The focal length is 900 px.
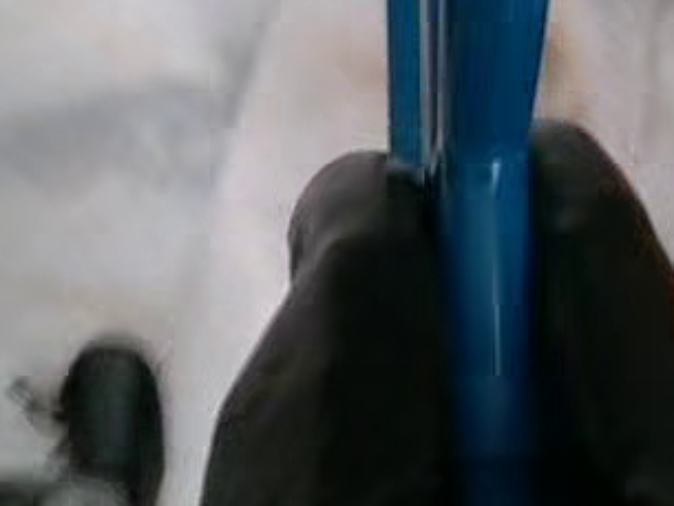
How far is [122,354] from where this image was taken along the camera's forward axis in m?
0.622

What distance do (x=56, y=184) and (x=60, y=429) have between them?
0.551 feet

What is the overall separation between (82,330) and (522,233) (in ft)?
1.913

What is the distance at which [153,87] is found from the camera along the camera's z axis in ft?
2.070

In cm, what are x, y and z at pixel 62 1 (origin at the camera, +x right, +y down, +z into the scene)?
(-19.5, -17.9, 62.2)

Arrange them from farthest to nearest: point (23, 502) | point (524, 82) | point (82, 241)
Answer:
point (82, 241) > point (23, 502) > point (524, 82)

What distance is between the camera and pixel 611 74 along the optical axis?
0.708 m

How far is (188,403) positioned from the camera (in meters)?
0.631

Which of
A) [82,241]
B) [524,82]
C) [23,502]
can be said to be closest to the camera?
[524,82]

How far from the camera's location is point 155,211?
0.630 metres

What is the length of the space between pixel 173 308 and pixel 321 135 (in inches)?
6.38

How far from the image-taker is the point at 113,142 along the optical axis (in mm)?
627

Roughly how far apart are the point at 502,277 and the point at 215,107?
1.912ft

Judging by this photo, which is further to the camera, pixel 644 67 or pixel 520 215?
pixel 644 67

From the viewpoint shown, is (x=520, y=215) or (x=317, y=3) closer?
(x=520, y=215)

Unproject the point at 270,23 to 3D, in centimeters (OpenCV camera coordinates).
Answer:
(-4.8, -16.9, 64.2)

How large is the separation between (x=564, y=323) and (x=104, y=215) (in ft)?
1.925

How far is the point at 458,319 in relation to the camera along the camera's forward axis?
73 millimetres

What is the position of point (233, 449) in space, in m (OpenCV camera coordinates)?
(-0.007, 0.014, 0.064)

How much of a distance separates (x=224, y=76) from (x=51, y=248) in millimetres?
171

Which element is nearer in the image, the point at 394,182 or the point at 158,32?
the point at 394,182

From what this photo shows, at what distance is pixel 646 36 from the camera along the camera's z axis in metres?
0.717

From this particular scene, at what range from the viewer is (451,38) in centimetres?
7.0
